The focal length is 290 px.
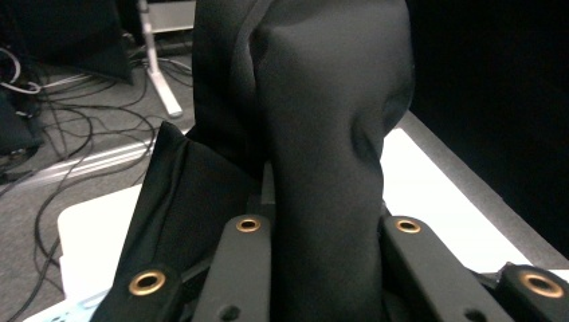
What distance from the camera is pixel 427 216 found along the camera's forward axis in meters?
0.65

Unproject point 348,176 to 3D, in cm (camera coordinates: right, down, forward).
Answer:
(1.6, 0.4, 7.4)

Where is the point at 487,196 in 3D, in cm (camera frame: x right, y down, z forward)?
(94.4, 16.4, 134.4)

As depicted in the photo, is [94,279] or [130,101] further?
[130,101]

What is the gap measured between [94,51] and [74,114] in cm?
33.8

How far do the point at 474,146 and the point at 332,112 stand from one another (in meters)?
1.54

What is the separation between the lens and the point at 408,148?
30.18 inches

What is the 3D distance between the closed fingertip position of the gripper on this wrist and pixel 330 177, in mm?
40

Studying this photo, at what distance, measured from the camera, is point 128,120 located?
4.827 feet

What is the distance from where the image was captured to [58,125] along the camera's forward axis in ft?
4.53

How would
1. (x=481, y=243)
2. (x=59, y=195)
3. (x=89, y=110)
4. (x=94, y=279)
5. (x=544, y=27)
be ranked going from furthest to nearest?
1. (x=89, y=110)
2. (x=59, y=195)
3. (x=544, y=27)
4. (x=481, y=243)
5. (x=94, y=279)

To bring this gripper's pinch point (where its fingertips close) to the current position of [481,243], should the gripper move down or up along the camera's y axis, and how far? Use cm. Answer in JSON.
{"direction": "down", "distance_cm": 17.2}

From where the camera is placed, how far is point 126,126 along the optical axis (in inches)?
56.88

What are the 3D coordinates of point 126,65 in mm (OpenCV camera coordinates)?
(-820, -500, 1504)

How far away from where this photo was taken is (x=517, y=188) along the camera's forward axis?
127.3 cm

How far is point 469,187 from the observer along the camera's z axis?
53.26 inches

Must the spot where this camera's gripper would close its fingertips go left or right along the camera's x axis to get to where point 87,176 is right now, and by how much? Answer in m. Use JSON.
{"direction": "left", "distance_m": 0.868}

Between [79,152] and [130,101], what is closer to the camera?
[79,152]

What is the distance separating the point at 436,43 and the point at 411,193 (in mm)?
942

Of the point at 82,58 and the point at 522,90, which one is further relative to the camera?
the point at 82,58

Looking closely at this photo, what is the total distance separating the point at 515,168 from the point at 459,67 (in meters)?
0.50

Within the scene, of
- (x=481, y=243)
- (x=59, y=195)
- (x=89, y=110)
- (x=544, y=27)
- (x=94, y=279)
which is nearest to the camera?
(x=94, y=279)

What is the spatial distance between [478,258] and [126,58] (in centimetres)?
166.6

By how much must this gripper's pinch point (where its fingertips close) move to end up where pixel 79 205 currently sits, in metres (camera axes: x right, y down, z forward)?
(-0.384, 0.074, 0.415)

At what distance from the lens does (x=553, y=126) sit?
1.08 meters

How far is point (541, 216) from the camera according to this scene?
1242 mm

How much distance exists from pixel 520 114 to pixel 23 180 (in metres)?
2.04
